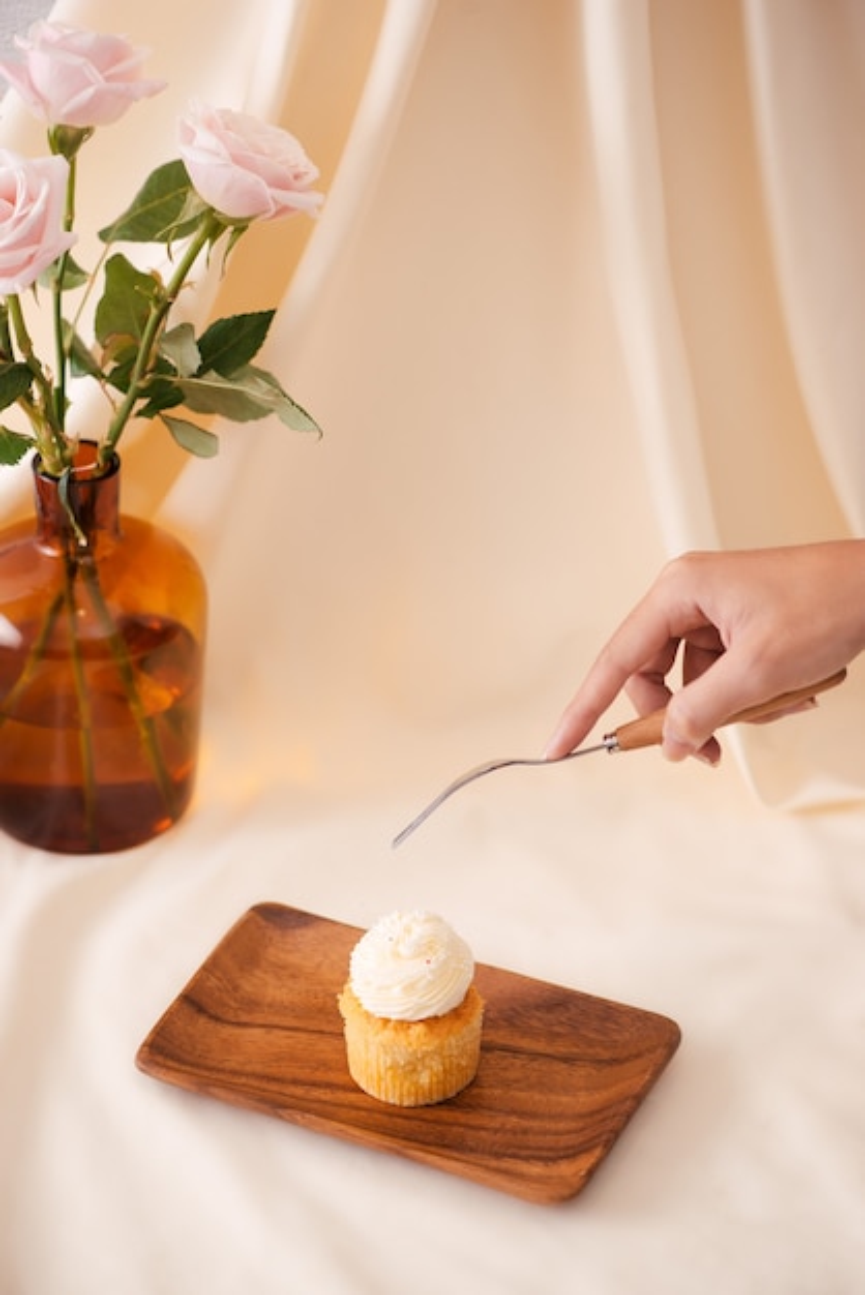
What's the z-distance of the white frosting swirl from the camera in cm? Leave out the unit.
107.3
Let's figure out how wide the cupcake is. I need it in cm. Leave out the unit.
5.4
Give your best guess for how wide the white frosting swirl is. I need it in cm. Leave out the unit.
4.7
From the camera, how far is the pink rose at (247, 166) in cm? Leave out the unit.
111.9
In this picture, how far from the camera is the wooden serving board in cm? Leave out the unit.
106.4
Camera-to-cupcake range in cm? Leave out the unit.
106.8
